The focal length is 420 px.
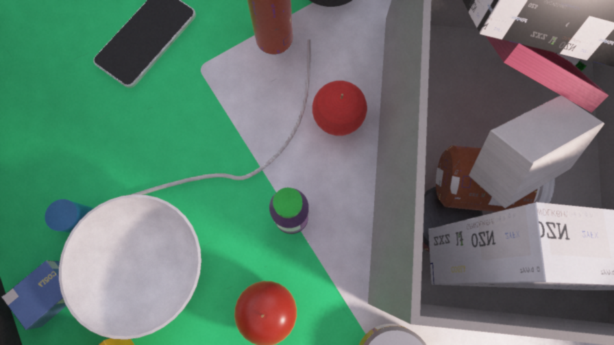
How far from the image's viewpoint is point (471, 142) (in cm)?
56.9

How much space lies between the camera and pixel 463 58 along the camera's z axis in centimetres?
59.8

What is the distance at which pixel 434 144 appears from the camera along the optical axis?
1.864 ft

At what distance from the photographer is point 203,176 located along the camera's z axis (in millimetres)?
555

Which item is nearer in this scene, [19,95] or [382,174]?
[382,174]

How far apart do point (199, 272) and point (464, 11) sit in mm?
482

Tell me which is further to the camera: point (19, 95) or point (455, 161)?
point (19, 95)

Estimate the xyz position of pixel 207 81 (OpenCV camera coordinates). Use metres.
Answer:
(-0.139, -0.128, 0.592)

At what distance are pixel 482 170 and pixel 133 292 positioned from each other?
16.85 inches

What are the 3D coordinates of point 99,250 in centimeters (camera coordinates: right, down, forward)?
(-25.6, 9.6, 52.3)

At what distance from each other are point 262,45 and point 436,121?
25.9 cm

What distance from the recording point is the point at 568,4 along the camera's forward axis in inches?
14.86

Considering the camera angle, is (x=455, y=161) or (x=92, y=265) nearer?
(x=455, y=161)

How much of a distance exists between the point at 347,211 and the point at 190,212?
0.668 ft

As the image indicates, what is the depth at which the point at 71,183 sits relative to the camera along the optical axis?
1.833 ft

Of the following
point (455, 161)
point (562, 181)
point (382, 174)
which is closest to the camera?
point (455, 161)

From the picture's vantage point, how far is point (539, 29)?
1.298 feet

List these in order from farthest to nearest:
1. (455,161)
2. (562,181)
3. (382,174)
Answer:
(562,181) > (382,174) > (455,161)

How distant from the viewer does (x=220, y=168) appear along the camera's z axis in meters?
0.564

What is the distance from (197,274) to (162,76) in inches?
11.28

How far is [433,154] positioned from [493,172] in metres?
0.156

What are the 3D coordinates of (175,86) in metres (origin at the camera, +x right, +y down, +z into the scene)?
(-0.183, -0.120, 0.591)

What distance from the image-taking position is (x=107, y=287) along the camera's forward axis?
0.518 metres
